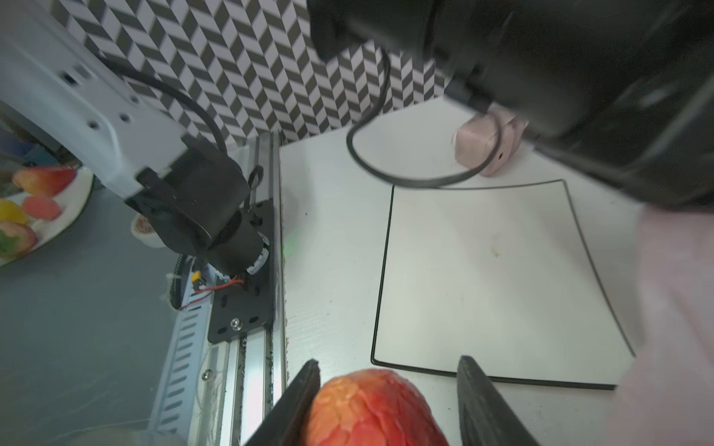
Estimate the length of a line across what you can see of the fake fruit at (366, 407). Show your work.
Real size ≈ 3.6 cm
Edge pixels: (311, 407), (428, 407)
Size in pixels = 428 − 311 = 117 px
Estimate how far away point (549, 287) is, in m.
0.255
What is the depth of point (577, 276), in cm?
25.8
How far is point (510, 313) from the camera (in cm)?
24.7
